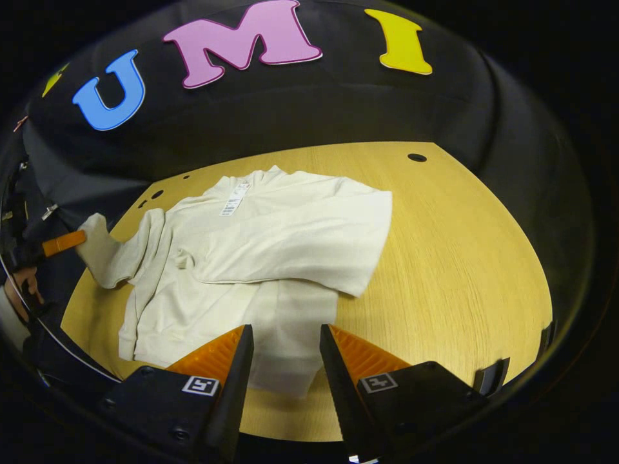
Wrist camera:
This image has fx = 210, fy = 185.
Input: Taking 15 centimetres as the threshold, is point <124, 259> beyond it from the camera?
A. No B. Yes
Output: B
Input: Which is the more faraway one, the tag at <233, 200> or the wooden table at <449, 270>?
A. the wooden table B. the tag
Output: B
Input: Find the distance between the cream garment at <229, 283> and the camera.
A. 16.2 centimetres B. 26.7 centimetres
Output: B
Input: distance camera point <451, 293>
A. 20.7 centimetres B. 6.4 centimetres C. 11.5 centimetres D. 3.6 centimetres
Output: A
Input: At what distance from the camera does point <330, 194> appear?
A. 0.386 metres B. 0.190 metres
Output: A
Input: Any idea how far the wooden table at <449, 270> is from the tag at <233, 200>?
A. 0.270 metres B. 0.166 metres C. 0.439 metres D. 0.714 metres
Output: C
